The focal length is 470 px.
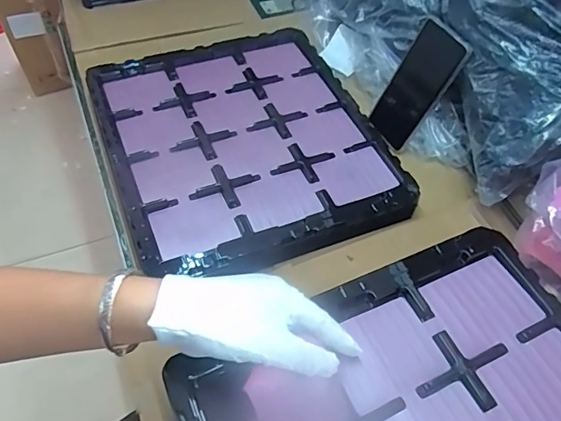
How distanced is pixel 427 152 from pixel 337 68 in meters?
0.208

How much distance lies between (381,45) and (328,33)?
0.389 feet

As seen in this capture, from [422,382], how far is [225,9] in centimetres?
69.1

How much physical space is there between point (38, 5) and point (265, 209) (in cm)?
134.1

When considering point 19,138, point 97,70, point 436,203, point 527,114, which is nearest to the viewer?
point 527,114

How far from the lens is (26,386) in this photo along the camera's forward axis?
543mm

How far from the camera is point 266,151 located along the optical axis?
1.983ft

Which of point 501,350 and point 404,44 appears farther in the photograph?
point 404,44

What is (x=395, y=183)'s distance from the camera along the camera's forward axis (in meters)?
0.586

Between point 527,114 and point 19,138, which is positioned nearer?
point 527,114

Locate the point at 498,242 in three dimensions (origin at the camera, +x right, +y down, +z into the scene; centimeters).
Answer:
(21.3, 3.1, 45.7)

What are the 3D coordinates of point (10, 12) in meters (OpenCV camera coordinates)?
(-0.851, -0.623, 1.475)

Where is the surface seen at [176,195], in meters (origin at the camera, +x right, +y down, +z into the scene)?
(-0.123, -0.018, 0.552)

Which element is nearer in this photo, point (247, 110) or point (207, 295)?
point (207, 295)

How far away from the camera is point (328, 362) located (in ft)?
1.154

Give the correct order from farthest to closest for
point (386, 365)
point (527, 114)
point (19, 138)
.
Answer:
point (19, 138)
point (527, 114)
point (386, 365)

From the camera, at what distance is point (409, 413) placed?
0.366 meters

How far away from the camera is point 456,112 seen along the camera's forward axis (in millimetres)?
641

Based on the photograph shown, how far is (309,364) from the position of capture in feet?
1.120

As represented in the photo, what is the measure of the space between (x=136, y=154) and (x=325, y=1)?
1.391 feet

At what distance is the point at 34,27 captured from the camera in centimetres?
153.8

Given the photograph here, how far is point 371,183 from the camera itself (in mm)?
582

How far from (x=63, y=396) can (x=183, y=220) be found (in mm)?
257
